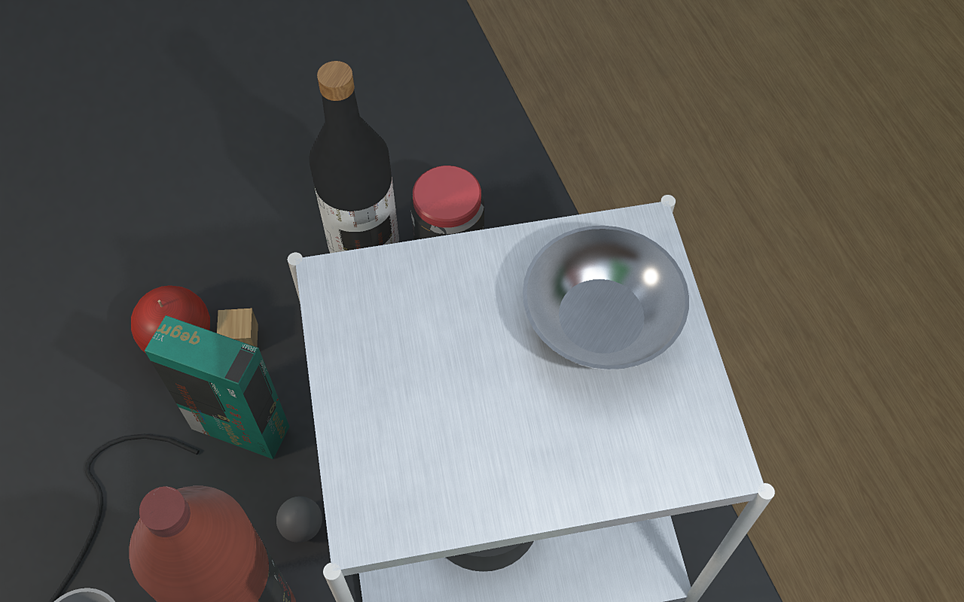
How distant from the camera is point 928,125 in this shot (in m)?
2.06

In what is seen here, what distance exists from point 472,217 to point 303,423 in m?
0.27

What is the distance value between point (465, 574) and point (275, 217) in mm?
464

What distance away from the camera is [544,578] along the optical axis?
0.97 meters

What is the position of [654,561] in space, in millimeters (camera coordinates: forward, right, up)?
(983, 160, -243)

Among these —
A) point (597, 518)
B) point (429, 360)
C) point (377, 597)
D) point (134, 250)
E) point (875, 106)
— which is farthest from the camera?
point (875, 106)

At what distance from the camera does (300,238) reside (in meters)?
1.18

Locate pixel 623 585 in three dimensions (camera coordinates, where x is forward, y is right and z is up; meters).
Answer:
(0.971, 0.130, -0.263)

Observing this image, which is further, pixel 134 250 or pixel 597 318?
pixel 134 250

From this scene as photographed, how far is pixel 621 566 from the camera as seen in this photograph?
3.217 ft

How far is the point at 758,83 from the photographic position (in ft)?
6.92

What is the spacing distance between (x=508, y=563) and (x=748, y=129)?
4.327 ft

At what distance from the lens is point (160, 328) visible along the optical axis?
3.028 feet

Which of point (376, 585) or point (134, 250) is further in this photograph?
point (134, 250)

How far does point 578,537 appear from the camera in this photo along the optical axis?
99.4cm

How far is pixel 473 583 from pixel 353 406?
0.981ft

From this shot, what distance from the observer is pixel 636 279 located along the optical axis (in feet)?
2.61
